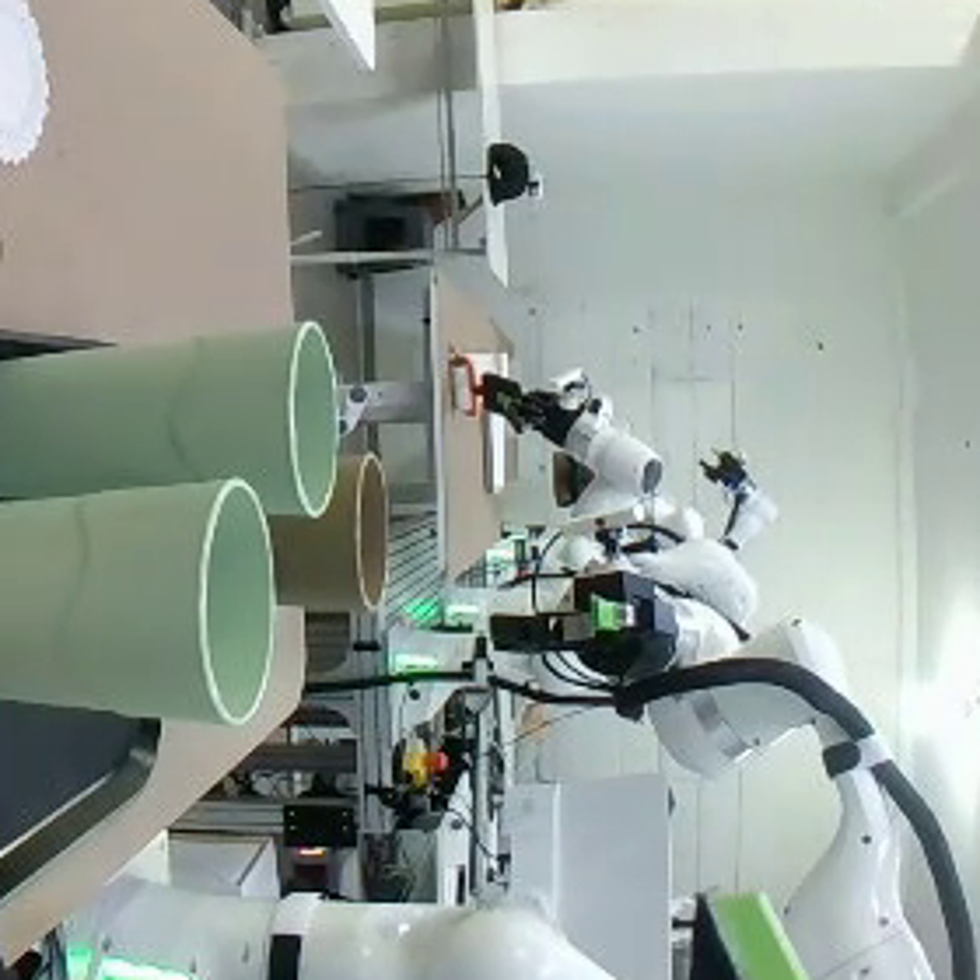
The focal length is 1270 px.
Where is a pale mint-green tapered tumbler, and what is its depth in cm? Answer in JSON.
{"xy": [120, 603], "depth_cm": 40.7}
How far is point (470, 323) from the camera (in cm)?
275.2
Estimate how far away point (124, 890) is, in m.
1.04
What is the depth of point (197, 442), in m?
0.53
